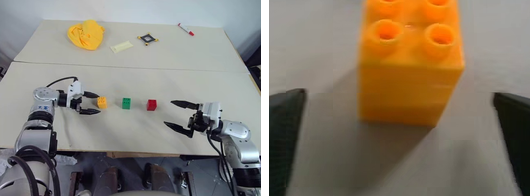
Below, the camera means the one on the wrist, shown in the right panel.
The camera is separated from pixel (439,154) by 108 mm.
The Euclidean distance from the orange cube at (411,55) to pixel (439,154) measures 40 mm.
Comparing pixel (276,80) with the orange cube at (411,55), the object at greater depth is pixel (276,80).
From where the picture was taken, pixel (469,149) is about 109 mm away.
The Euclidean distance from pixel (373,44) to pixel (469,149) measures 54 mm.
Of pixel (409,11) and pixel (330,79), the one with the larger depth is pixel (330,79).
